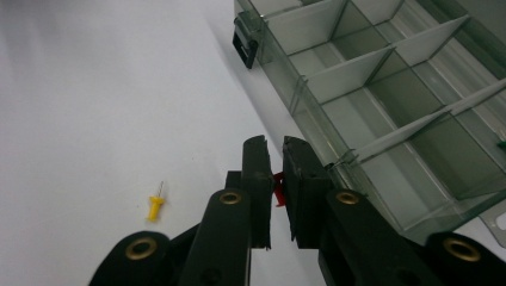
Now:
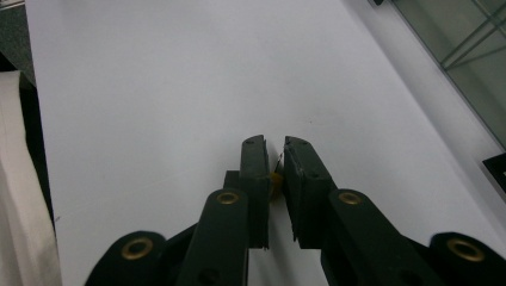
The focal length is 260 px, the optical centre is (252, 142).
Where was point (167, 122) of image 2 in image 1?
[84, 162]
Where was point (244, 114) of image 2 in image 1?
[143, 154]
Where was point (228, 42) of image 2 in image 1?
[137, 98]
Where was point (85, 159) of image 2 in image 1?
[14, 193]
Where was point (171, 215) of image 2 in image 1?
[81, 232]
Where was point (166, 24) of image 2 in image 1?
[89, 85]
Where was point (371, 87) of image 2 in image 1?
[240, 130]
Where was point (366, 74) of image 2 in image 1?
[237, 120]
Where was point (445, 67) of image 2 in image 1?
[292, 114]
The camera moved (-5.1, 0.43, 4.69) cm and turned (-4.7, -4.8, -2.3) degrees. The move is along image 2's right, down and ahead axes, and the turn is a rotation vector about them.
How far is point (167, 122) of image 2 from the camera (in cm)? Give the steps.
Match in image 1: (84, 162)
Lens distortion: small
Corrected for the turn = (84, 162) rotated by (4.7, 4.8, 2.3) degrees = (113, 134)
Disparity in x = 113 - 167 = -54 px
Pixels from centre = 113 - 252 = -139 px
Depth = (focal length * move right - pixels from centre * move ahead) / disparity = (260 * (-5.1) - (-139) * 4.69) / (-54) = (-1326 - (-651.91)) / (-54) = -674.09 / (-54) = 12.5 cm
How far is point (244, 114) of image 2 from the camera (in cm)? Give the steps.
Match in image 1: (143, 154)
Lens distortion: small
Corrected for the turn = (143, 154) rotated by (4.7, 4.8, 2.3) degrees = (168, 129)
Disparity in x = 168 - 244 = -76 px
Pixels from centre = 168 - 252 = -84 px
Depth = (focal length * move right - pixels from centre * move ahead) / disparity = (260 * (-5.1) - (-84) * 4.69) / (-76) = (-1326 - (-393.96)) / (-76) = -932.04 / (-76) = 12.3 cm
